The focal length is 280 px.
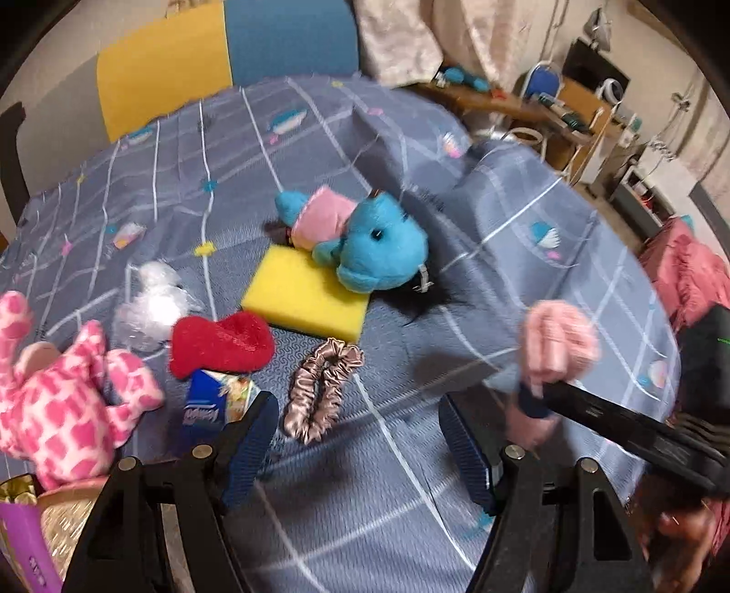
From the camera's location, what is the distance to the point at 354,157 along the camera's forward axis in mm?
350

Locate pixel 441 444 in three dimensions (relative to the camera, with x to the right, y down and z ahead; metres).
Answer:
(0.064, 0.097, 0.195)

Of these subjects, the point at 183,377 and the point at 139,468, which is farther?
the point at 183,377

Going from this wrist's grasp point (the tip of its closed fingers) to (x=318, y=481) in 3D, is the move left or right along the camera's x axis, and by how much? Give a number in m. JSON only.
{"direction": "left", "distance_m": 0.028}

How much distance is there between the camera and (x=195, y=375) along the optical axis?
0.180m

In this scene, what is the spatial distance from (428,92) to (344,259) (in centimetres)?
79.6

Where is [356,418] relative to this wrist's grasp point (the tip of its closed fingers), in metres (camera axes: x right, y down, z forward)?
(-0.001, 0.040, 0.070)

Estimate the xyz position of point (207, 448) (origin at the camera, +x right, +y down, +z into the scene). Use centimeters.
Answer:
(-4.8, 4.1, 7.3)

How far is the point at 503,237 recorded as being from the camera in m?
0.300

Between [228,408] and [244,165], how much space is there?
1.242ft

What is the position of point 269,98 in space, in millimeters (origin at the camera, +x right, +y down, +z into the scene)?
(-178, -442, 412)

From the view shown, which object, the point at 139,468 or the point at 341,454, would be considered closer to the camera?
the point at 139,468

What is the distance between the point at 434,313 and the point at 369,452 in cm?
13.7

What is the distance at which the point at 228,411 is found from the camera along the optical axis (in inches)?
6.71

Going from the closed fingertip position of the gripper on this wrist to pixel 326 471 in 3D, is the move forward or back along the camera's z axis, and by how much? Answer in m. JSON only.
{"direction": "forward", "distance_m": 0.050}

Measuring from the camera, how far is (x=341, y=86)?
0.445 m

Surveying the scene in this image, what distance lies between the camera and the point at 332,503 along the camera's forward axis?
6.64 inches

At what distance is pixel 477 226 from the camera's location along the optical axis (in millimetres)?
284

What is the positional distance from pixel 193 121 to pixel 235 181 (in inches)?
10.63

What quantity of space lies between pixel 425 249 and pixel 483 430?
0.156 m

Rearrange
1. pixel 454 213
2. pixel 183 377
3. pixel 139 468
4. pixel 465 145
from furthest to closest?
pixel 465 145
pixel 454 213
pixel 183 377
pixel 139 468

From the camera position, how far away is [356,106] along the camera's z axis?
0.361m

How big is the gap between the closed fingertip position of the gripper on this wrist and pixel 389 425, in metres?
0.086

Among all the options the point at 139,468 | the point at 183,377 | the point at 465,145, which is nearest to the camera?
the point at 139,468

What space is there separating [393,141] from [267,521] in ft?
1.408

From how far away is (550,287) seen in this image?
0.271 meters

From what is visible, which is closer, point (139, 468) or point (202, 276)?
point (139, 468)
